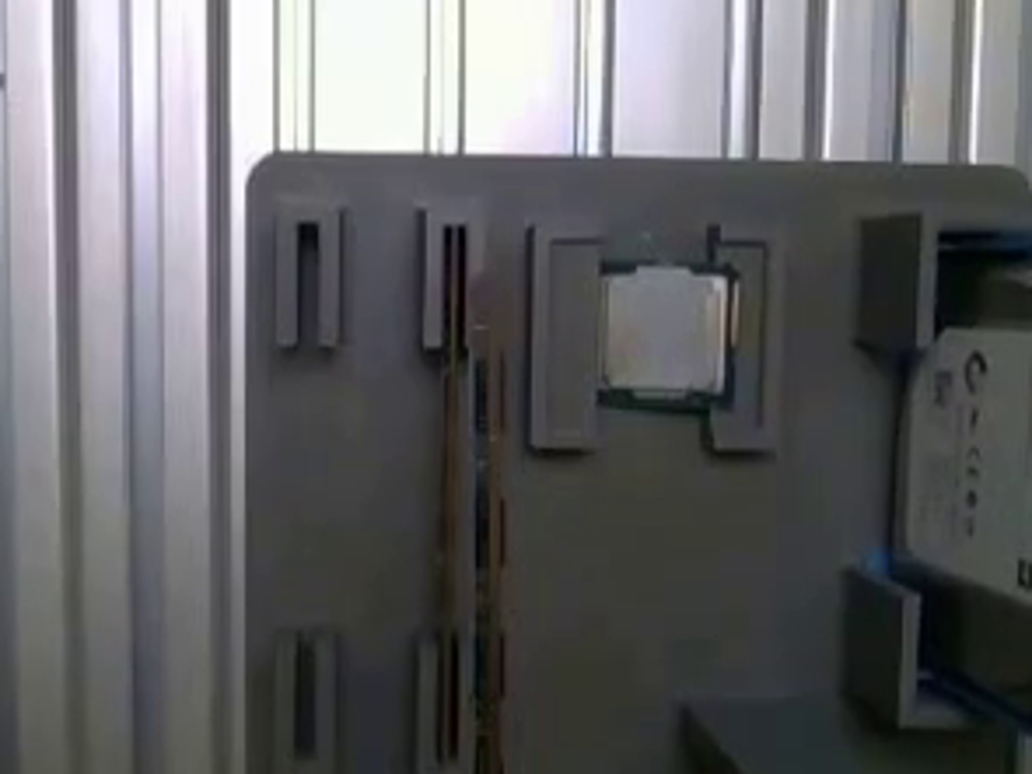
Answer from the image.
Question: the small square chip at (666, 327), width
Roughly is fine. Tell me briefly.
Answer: Edge to edge, the small square chip at (666, 327) spans 3 cm.

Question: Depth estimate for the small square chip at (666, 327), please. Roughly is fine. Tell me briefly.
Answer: The small square chip at (666, 327) is at a depth of 35 cm.

